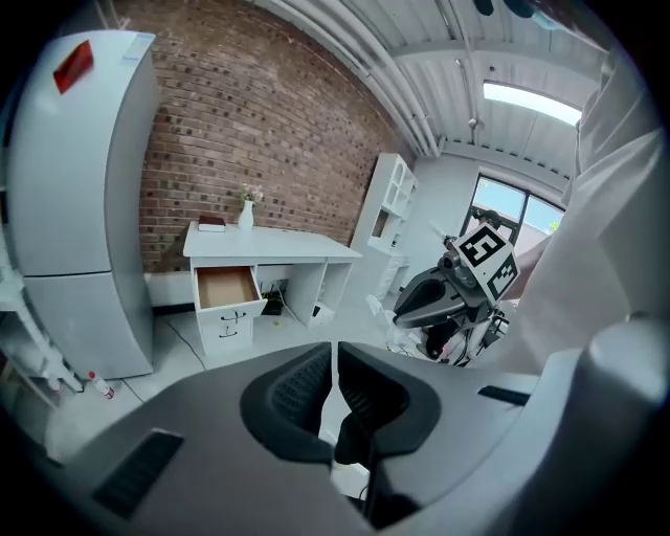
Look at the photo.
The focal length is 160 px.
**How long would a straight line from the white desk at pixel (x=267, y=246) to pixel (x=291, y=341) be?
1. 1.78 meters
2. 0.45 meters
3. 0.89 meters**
3. 0.89 meters

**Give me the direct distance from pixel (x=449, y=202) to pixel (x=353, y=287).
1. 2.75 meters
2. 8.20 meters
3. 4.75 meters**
1. 2.75 meters

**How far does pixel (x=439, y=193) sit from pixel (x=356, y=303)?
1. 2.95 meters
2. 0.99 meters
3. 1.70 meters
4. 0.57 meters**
1. 2.95 meters

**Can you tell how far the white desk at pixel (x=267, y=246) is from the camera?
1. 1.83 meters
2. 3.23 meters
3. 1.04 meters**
3. 1.04 meters

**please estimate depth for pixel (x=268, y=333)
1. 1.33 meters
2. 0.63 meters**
1. 1.33 meters

